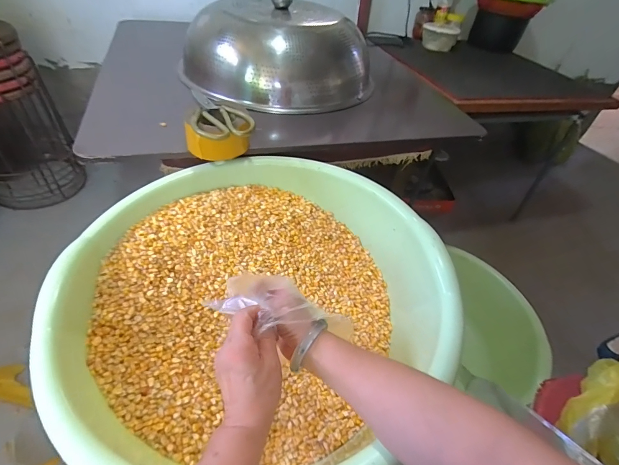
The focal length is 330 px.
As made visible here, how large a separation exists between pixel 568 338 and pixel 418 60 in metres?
1.242

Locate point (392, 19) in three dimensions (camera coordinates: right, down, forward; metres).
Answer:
(0.365, -0.935, 1.461)

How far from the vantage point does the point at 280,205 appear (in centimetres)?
69.0

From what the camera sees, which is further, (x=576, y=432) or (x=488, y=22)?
(x=488, y=22)

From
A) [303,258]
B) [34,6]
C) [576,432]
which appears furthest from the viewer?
[34,6]

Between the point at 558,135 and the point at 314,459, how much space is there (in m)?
2.264

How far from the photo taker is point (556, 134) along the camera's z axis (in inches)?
77.52

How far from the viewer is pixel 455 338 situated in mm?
429

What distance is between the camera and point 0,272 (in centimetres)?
112.5

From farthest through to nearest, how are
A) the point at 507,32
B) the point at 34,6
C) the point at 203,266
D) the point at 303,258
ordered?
the point at 507,32, the point at 34,6, the point at 303,258, the point at 203,266

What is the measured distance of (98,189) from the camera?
1.502 metres

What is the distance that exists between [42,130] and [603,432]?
190.0 centimetres

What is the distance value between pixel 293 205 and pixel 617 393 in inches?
23.14

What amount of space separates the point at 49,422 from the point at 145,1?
146.2cm

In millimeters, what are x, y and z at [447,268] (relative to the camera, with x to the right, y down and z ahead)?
(206, 54, 497)

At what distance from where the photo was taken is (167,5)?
1.301 meters

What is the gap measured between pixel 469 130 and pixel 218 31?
2.339 feet

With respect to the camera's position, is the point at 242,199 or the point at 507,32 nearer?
the point at 242,199

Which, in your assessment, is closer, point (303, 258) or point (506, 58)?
point (303, 258)

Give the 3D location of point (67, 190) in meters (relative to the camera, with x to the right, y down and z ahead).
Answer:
(-1.053, -0.181, 1.449)

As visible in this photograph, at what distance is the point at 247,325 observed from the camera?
34.9 cm

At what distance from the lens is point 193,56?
86.2 centimetres

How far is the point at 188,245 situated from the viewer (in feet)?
1.961
